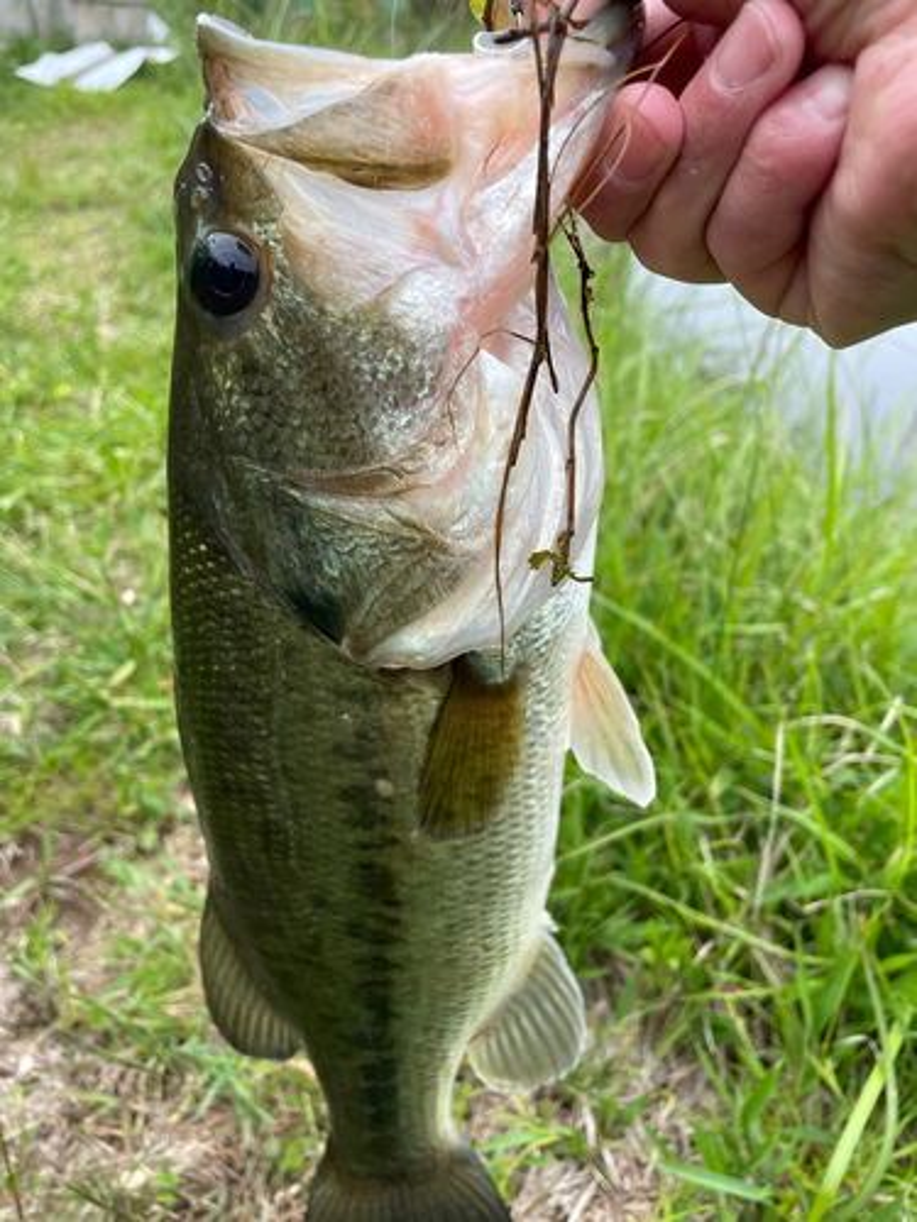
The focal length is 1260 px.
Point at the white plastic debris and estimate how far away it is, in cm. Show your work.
Pixel: (99, 62)
Edges: (23, 79), (177, 52)
Size in the image = √((177 − 23)² + (79 − 52)²) = 156 px
Physical size ≈ 40.0 cm
Depth = focal length × physical size / size in the image = 1260 × 40.0 / 156 = 323.1 cm
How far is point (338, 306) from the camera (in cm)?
56.0
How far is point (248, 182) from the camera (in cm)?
55.3
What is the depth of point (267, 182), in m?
0.55
